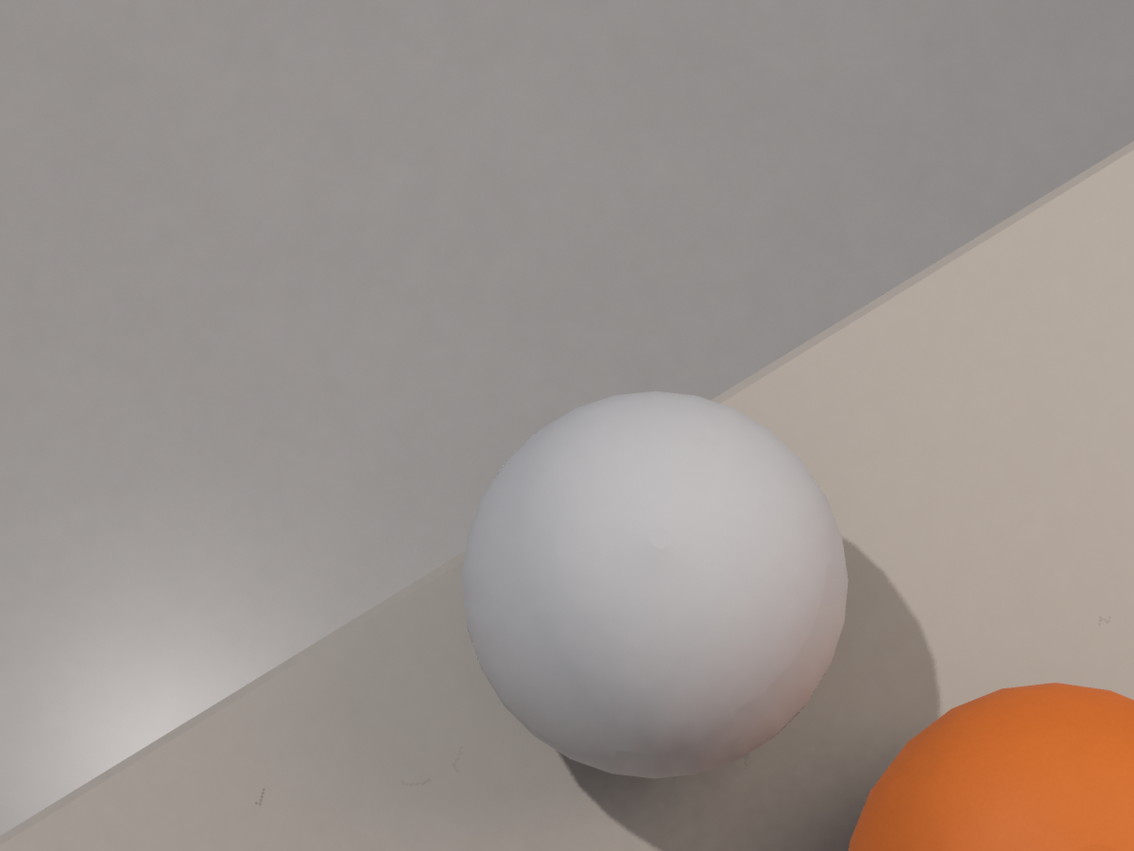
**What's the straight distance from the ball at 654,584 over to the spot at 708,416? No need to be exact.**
approximately 35mm

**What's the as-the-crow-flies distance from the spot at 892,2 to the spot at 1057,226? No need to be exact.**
approximately 868mm

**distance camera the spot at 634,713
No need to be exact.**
approximately 399mm

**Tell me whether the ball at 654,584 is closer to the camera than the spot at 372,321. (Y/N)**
Y

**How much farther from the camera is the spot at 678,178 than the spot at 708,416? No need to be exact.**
approximately 883mm

